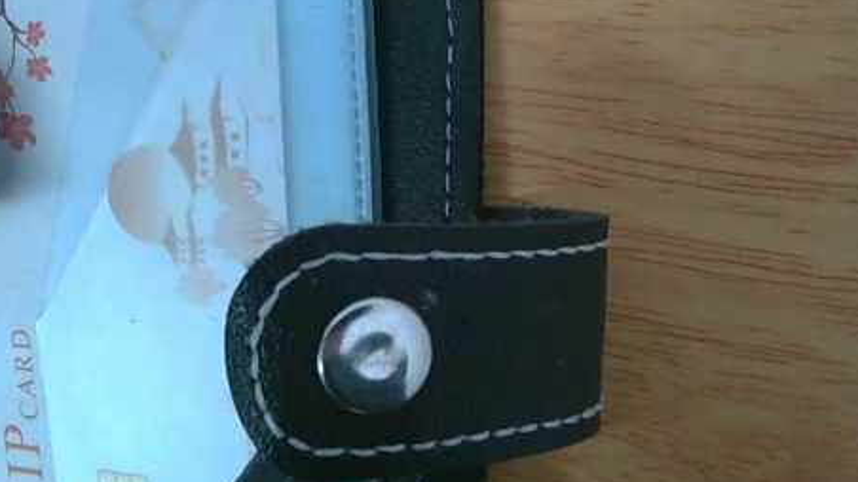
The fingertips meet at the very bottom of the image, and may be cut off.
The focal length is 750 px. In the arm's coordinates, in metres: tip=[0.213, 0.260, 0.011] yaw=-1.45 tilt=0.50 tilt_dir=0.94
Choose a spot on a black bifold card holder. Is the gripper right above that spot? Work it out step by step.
Black bifold card holder: pixel (412, 346)
Where the gripper would land: (354, 462)
Error right in the image ≈ 0.016 m
Error up in the image ≈ 0.024 m
Image right, in the arm's axes = (cos(yaw), sin(yaw)) = (cos(-1.45), sin(-1.45)) = (0.121, -0.993)
Image up, in the arm's axes = (-sin(yaw), cos(yaw)) = (0.993, 0.121)
Move = error right · image right + error up · image up = 0.016 · (0.121, -0.993) + 0.024 · (0.993, 0.121) = (0.026, -0.013) m
New position = tip + move = (0.213, 0.260) + (0.026, -0.013) = (0.239, 0.247) m
Distance to move = √(0.026² + (-0.013)²) = 0.029 m
Lined up (within 0.02 m)? 0.029 ≥ 0.02, so no
